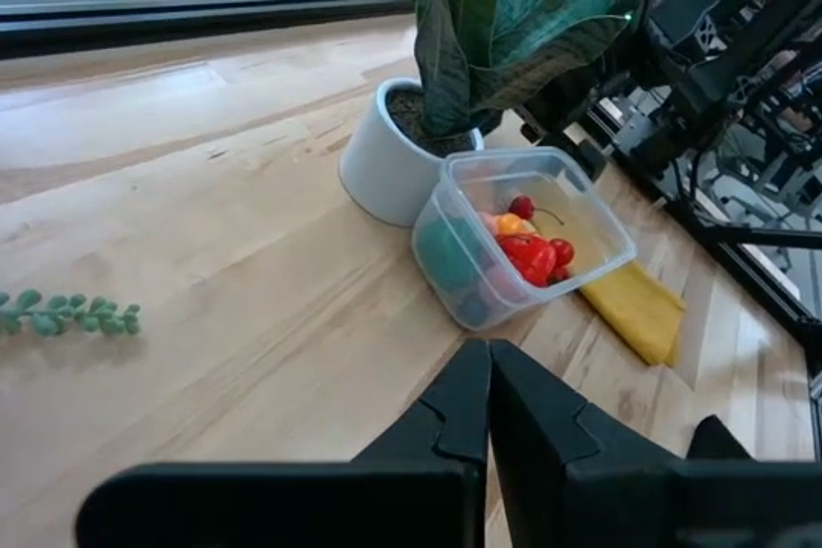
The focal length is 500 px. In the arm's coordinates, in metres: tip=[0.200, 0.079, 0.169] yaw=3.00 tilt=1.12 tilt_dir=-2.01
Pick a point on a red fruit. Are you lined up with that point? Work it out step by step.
Red fruit: pixel (567, 251)
Going straight down, the gripper lands at: (266, 536)
Offset right in the image ≈ 0.201 m
Offset up in the image ≈ 0.246 m
Image right, in the arm's axes = (cos(yaw), sin(yaw)) = (cos(3.00), sin(3.00)) = (-0.990, 0.141)
Image up, in the arm's axes = (-sin(yaw), cos(yaw)) = (-0.141, -0.990)
Move = offset right · image right + offset up · image up = 0.201 · (-0.990, 0.141) + 0.246 · (-0.141, -0.990) = (-0.234, -0.215) m
New position = tip + move = (0.200, 0.079) + (-0.234, -0.215) = (-0.034, -0.136) m
Distance to move = √((-0.234)² + (-0.215)²) = 0.318 m
Lined up (within 0.02 m)? 0.318 ≥ 0.02, so no
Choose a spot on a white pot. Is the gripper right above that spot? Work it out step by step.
White pot: pixel (388, 168)
Going straight down, the gripper lands at: (266, 536)
Offset right in the image ≈ 0.021 m
Offset up in the image ≈ 0.237 m
Image right, in the arm's axes = (cos(yaw), sin(yaw)) = (cos(3.00), sin(3.00)) = (-0.990, 0.141)
Image up, in the arm's axes = (-sin(yaw), cos(yaw)) = (-0.141, -0.990)
Move = offset right · image right + offset up · image up = 0.021 · (-0.990, 0.141) + 0.237 · (-0.141, -0.990) = (-0.054, -0.232) m
New position = tip + move = (0.200, 0.079) + (-0.054, -0.232) = (0.146, -0.153) m
Distance to move = √((-0.054)² + (-0.232)²) = 0.238 m
Lined up (within 0.02 m)? 0.238 ≥ 0.02, so no
